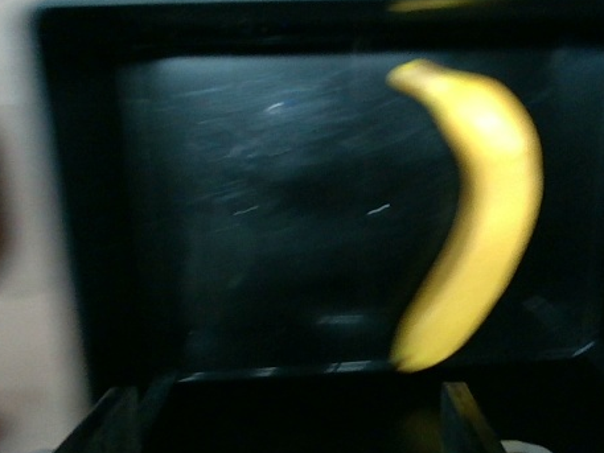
banana pixel: (480, 210)
d(point (52, 382), point (600, 66)): 16.2 inches.
estimated 3D distance, point (305, 32) to point (418, 190): 4.7 inches.
pixel of the box: (70, 210)
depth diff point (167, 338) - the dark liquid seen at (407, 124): Not visible.
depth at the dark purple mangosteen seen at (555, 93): No dark purple mangosteen in view.
